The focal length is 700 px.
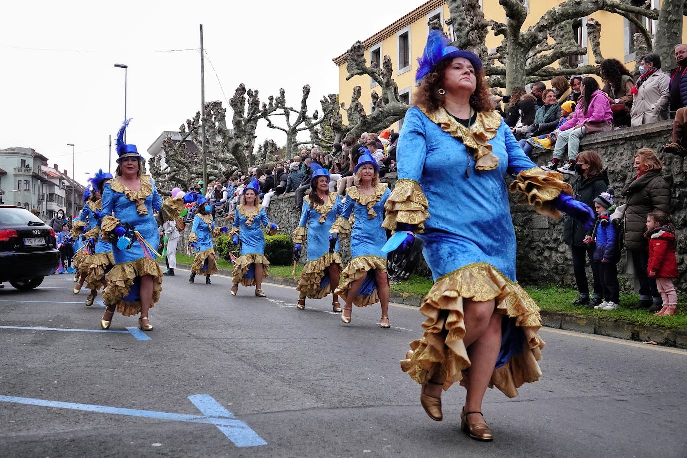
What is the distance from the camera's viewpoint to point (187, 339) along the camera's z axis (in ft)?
23.9

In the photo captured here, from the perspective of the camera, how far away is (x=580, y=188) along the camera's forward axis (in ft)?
31.9

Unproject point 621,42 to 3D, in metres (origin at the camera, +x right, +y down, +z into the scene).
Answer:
(10.53, -7.05, 26.55)

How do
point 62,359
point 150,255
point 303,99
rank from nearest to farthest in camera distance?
point 62,359 → point 150,255 → point 303,99

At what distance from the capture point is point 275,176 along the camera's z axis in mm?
25859

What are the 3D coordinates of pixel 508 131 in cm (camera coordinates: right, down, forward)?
(101, -60, 430)

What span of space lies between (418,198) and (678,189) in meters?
6.94

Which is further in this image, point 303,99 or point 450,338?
point 303,99

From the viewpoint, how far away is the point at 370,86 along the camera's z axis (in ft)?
144

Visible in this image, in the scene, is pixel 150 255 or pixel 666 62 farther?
pixel 666 62

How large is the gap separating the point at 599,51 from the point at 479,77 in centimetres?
1960

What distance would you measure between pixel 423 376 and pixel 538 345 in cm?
66

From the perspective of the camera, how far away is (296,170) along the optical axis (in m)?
22.8

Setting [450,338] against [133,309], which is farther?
[133,309]

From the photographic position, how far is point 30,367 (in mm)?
5664

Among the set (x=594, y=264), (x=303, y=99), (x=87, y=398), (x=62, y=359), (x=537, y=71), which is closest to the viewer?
(x=87, y=398)

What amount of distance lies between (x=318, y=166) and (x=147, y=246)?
3.69 m

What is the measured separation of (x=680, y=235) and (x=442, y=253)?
22.0ft

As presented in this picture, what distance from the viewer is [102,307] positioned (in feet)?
35.4

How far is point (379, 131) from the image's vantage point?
32.6m

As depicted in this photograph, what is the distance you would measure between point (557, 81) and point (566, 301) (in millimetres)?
4860

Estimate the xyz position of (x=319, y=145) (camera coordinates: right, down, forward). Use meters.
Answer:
(-1.21, -4.26, 35.72)

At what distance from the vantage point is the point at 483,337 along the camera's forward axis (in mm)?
3758
